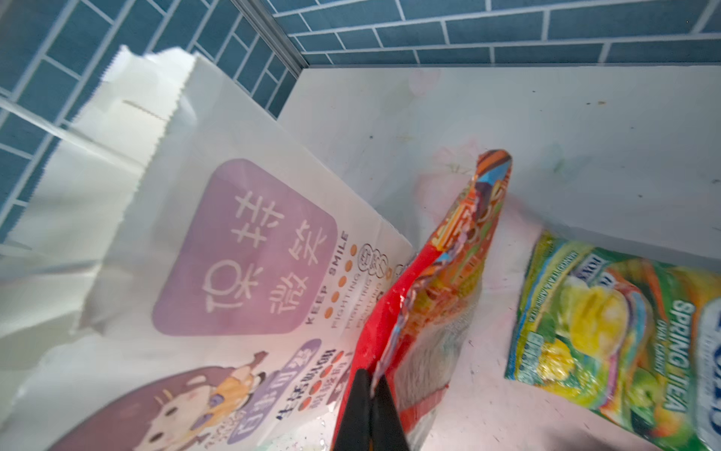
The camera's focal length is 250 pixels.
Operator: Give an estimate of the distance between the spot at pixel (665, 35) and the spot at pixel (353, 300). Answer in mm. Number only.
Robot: 390
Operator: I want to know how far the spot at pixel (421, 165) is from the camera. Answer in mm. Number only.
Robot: 352
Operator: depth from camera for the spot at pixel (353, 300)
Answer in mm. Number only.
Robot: 209
